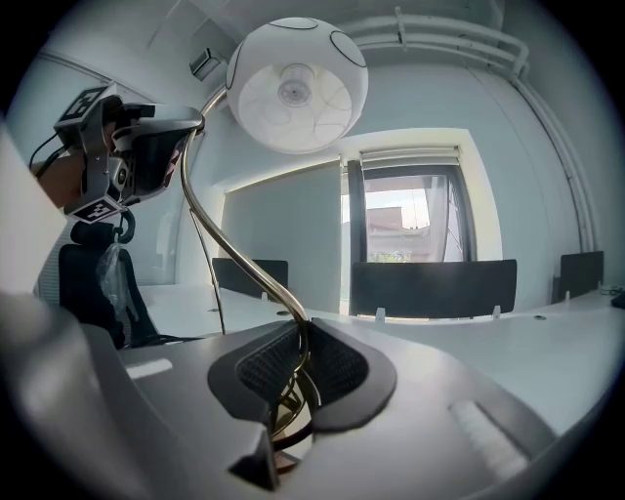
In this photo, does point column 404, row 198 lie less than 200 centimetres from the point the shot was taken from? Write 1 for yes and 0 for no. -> 1
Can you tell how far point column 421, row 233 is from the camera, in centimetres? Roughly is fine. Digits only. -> 85
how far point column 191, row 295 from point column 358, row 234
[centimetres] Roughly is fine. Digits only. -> 112
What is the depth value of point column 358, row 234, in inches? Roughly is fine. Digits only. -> 35
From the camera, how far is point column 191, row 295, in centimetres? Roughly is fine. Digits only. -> 75
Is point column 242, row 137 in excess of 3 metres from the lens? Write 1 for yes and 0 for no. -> 0
